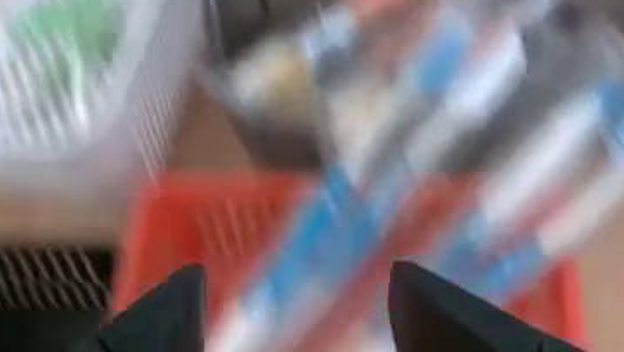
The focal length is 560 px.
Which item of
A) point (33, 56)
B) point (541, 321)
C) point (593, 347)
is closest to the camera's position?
point (541, 321)

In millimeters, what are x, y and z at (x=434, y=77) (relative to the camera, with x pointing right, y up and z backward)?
(39, 32, -189)

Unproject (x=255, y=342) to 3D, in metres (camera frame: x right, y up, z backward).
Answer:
(-0.020, -0.058, -0.194)

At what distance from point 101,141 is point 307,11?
0.519ft

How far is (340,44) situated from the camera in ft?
0.743

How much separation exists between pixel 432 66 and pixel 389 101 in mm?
19

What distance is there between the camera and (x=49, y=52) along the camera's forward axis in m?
0.311

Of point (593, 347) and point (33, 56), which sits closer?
point (593, 347)

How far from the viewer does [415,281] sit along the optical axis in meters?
0.098

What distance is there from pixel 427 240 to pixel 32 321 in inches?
6.87

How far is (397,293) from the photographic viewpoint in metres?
0.103

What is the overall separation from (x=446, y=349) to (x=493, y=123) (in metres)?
0.126

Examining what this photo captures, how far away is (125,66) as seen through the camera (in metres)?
0.200

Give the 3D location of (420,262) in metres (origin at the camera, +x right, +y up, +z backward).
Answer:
(0.035, -0.029, -0.192)

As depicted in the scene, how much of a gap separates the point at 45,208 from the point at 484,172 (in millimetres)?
180

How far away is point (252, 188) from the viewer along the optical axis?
8.18 inches

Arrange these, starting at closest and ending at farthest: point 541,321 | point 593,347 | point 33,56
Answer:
point 541,321
point 593,347
point 33,56

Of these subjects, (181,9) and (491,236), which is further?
(181,9)

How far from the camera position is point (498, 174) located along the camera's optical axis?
0.198 m

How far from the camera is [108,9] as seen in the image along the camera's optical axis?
323mm

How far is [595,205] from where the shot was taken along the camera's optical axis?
0.190 metres

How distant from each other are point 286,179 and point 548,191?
0.088 metres

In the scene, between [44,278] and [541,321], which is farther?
[44,278]
